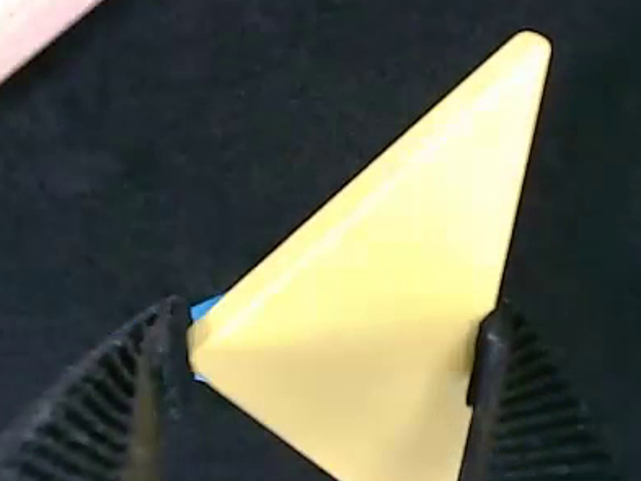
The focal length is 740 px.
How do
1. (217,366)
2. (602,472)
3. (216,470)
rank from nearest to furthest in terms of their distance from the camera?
(602,472) → (217,366) → (216,470)

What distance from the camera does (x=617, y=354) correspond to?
0.18 metres

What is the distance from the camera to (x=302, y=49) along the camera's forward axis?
0.14 metres

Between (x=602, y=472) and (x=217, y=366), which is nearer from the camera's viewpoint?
(x=602, y=472)

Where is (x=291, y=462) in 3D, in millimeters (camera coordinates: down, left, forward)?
(60, 8, 203)

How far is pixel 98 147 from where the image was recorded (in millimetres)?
157

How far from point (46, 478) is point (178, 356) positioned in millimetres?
29

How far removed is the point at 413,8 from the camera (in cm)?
13.8

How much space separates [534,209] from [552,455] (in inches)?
2.92

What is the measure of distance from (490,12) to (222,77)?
5.2cm

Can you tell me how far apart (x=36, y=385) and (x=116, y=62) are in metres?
0.10

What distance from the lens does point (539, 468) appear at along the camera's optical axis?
0.09 m

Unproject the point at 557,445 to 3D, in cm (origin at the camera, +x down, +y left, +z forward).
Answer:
(2.6, -2.9, 9.5)

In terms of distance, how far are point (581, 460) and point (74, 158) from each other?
11.7cm

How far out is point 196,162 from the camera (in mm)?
157

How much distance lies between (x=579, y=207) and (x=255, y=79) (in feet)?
0.24

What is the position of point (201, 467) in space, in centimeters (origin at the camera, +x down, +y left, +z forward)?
(6.3, 3.3, 20.6)

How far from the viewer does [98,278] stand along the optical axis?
0.17 meters

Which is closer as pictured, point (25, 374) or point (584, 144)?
point (584, 144)

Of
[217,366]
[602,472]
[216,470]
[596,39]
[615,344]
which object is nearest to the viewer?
[602,472]

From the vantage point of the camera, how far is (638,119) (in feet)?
0.48

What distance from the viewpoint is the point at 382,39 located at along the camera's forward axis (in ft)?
0.46

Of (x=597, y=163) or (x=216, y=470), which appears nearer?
(x=597, y=163)
